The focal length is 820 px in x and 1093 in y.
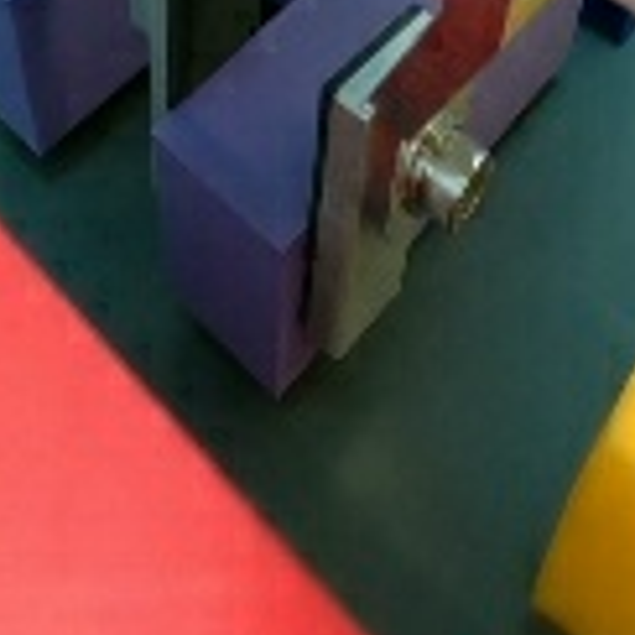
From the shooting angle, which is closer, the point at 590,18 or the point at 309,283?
the point at 309,283

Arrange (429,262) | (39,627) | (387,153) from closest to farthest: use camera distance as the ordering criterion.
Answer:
(39,627) → (387,153) → (429,262)

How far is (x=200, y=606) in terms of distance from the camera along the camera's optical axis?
7.5 centimetres

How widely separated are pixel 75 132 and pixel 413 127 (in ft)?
0.326

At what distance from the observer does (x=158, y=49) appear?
13.9 centimetres

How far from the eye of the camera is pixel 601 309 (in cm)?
16.7

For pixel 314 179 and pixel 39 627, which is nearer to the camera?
pixel 39 627

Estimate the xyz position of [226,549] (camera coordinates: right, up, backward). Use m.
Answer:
(-0.009, -0.017, -0.078)

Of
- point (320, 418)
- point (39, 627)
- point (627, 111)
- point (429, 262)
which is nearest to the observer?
point (39, 627)

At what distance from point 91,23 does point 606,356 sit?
11.6cm

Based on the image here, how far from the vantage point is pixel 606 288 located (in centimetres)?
17.0

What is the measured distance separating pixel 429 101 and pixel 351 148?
0.57 inches

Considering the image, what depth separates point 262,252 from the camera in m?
0.130

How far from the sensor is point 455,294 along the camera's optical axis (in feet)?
0.551

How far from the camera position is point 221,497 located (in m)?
0.081

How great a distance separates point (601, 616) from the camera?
123mm

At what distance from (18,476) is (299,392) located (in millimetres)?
79

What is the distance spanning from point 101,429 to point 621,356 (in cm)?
11.1

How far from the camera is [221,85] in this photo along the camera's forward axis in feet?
0.472

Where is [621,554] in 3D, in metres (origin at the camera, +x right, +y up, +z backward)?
(0.041, -0.024, -0.114)

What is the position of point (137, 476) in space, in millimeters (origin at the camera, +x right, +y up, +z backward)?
(-18, -12, -81)

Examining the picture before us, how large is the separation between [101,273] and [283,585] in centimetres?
10.4

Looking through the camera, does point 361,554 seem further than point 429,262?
No
